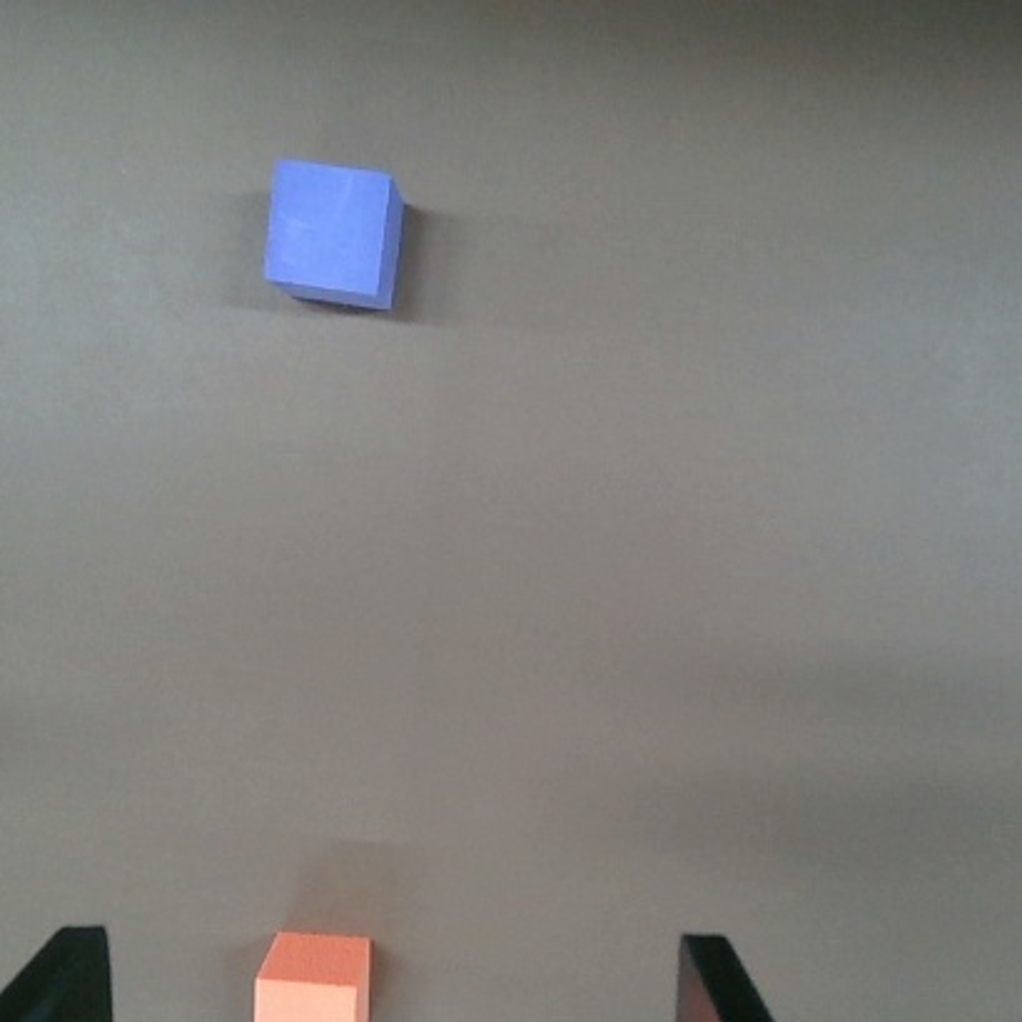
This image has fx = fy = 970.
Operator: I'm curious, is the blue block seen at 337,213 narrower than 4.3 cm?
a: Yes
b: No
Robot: b
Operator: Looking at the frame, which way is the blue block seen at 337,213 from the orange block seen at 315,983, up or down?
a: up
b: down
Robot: a
